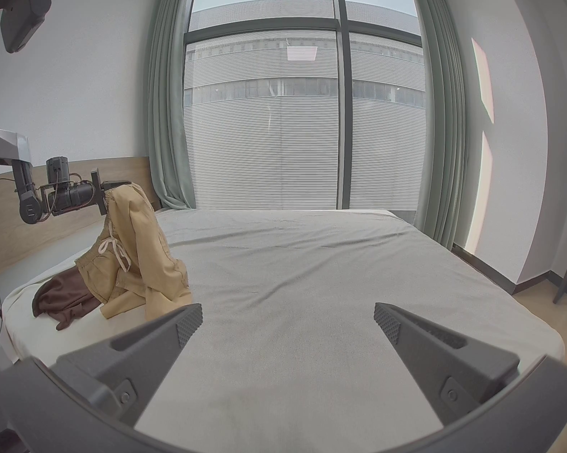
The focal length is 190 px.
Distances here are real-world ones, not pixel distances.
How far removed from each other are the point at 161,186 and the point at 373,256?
158.7 cm

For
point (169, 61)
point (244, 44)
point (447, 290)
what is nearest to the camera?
point (447, 290)

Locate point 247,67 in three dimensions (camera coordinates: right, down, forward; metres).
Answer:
(-0.320, -1.342, 1.241)

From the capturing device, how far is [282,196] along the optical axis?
1.608 meters

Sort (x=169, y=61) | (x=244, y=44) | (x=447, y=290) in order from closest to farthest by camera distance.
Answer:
(x=447, y=290) < (x=169, y=61) < (x=244, y=44)

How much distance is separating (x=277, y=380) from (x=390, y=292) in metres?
0.413

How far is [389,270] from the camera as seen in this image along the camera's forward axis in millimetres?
623

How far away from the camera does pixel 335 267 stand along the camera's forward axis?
26.66 inches

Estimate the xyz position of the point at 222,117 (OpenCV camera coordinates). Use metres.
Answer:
(-0.534, -0.922, 1.391)

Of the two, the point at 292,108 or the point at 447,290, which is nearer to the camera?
the point at 447,290

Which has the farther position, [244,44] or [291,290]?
[244,44]

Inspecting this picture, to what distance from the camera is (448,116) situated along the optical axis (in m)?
1.050

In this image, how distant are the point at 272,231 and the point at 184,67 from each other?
1669 millimetres

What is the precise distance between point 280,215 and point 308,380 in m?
1.098

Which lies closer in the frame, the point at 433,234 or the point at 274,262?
the point at 274,262

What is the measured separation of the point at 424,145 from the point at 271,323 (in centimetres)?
177.8

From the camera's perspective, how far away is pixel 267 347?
0.377 meters

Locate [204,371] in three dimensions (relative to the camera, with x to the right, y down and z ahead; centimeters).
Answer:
(-16.3, 29.9, 31.2)

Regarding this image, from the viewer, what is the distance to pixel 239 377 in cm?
30.6

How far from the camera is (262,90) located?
131.2cm

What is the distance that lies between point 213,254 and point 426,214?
1.645 m

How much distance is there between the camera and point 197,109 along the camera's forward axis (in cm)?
136.2

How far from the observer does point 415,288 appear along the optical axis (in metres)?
0.511
